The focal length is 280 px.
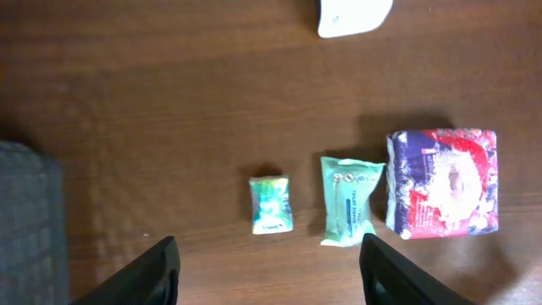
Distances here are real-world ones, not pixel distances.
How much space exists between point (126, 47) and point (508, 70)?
1.822 ft

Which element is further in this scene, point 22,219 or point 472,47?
point 472,47

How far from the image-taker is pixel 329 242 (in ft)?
1.21

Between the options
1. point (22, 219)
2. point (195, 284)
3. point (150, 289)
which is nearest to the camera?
point (150, 289)

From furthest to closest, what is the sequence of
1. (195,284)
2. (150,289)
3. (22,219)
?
(195,284) > (22,219) > (150,289)

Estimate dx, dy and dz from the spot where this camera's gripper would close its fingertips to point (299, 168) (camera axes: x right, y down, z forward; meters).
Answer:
(0.040, -0.012, 0.299)

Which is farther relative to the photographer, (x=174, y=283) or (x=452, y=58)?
(x=452, y=58)

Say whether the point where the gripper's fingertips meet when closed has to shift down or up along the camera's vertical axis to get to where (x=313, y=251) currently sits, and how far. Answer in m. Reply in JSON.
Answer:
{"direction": "down", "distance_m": 0.107}

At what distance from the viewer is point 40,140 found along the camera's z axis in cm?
39.3

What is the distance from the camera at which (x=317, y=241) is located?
39.3cm

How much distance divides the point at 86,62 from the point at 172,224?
26.6cm

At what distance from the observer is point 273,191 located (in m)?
0.36

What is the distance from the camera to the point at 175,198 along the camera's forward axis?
39.3 cm

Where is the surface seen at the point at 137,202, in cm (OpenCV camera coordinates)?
(-19.3, 7.1, 39.3)

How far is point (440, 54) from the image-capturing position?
395 mm

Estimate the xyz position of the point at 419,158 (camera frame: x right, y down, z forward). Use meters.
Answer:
(0.181, 0.007, 0.335)

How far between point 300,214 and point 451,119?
0.26 meters

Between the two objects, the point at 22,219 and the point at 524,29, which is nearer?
the point at 22,219

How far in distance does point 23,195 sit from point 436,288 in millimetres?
434

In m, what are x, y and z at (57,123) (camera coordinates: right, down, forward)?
(-0.311, -0.043, 0.394)

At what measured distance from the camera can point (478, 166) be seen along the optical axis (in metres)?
0.33

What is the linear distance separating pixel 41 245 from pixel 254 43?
1.275 ft

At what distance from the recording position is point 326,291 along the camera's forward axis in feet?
1.29

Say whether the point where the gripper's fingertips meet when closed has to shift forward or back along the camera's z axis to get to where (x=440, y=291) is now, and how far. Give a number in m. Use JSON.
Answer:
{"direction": "back", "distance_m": 0.035}

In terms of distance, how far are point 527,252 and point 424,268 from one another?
15.0cm

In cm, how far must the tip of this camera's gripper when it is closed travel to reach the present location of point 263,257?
31.9

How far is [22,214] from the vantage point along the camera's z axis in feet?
1.07
